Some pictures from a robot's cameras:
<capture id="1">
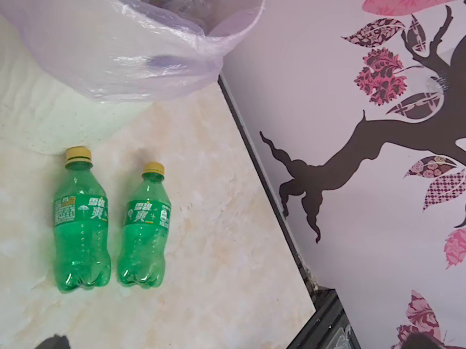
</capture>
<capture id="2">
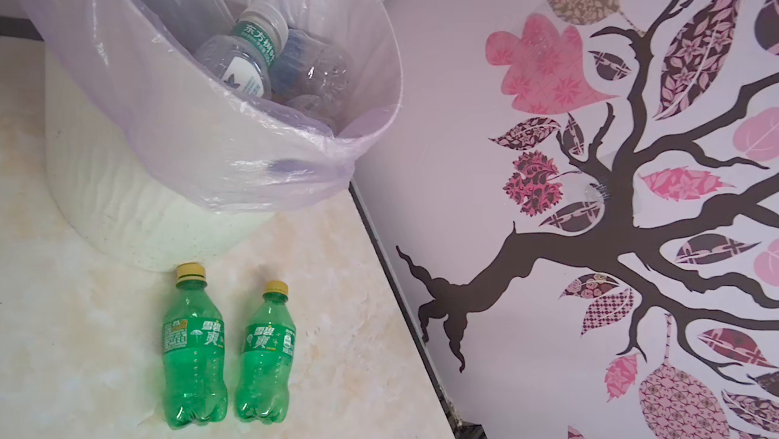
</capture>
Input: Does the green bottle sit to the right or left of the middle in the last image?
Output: Left
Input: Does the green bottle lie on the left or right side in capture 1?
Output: Left
